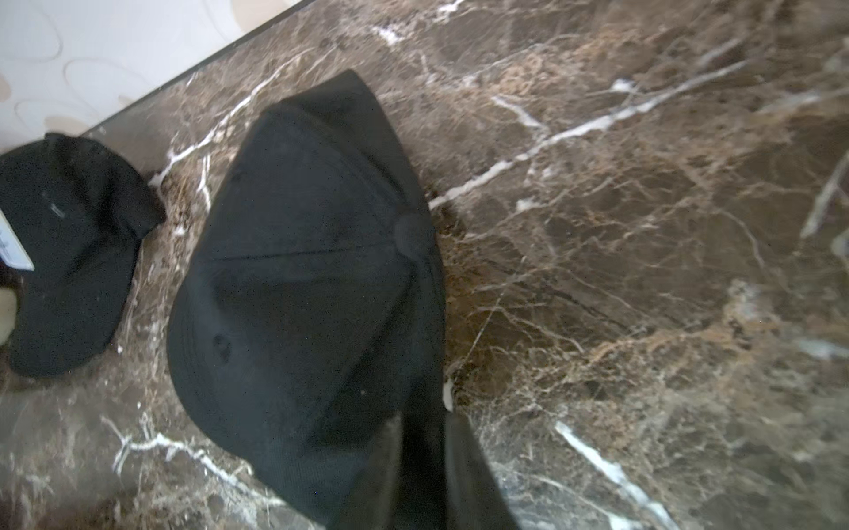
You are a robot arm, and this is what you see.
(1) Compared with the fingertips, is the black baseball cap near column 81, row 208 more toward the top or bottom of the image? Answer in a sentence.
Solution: The black baseball cap near column 81, row 208 is nearer the top of the image than the fingertips.
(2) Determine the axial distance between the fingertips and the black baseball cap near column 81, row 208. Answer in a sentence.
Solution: The remaining forward travel before the fingers are even with the black baseball cap near column 81, row 208 is 17.1 centimeters.
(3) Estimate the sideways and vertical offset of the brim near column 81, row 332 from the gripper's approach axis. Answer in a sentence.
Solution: The sideways and vertical offset from the gripper's axis to the brim near column 81, row 332 is 30.9 centimeters left and 8.2 centimeters down.
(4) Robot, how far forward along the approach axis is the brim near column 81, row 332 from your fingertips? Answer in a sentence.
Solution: The along-axis distance from the fingertips to the brim near column 81, row 332 works out to 14.7 centimeters.
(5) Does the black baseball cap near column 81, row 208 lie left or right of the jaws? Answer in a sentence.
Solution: To reach the black baseball cap near column 81, row 208, the hand has to go left.
